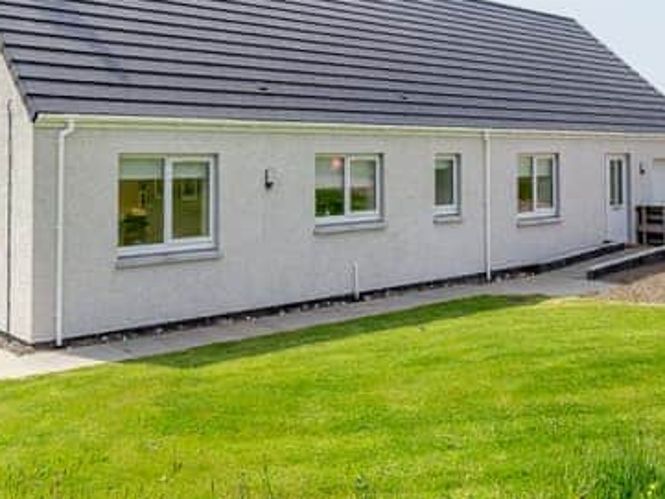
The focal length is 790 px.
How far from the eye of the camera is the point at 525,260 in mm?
19504

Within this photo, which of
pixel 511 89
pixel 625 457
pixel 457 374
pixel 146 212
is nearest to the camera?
pixel 625 457

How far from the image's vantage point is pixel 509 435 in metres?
7.62

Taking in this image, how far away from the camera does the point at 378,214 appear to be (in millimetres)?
15993

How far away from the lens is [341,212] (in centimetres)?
1544

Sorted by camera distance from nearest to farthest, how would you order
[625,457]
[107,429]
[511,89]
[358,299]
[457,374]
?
[625,457], [107,429], [457,374], [358,299], [511,89]

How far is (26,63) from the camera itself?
36.4 ft

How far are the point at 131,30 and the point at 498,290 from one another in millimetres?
9231

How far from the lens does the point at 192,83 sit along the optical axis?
13052 mm

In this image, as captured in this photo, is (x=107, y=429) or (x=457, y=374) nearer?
(x=107, y=429)

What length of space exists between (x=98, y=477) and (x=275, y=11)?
12156mm

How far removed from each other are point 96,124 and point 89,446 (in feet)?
17.9

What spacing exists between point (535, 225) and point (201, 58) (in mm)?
9820

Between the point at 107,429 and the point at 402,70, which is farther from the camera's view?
the point at 402,70

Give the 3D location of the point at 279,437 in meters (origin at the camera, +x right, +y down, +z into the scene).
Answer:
(-0.53, 1.72, 7.73)

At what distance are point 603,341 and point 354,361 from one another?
3388 millimetres

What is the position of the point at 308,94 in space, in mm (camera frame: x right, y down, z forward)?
(-478, -2995, 14870)

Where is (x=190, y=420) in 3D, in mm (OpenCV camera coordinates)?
(-1451, 1676, 8133)

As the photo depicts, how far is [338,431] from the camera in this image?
786 cm

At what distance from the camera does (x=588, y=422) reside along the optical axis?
789 centimetres

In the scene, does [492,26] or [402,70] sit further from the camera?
[492,26]

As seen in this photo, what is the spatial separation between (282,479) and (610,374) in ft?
15.3

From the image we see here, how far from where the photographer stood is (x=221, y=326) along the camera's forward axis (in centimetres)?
1316
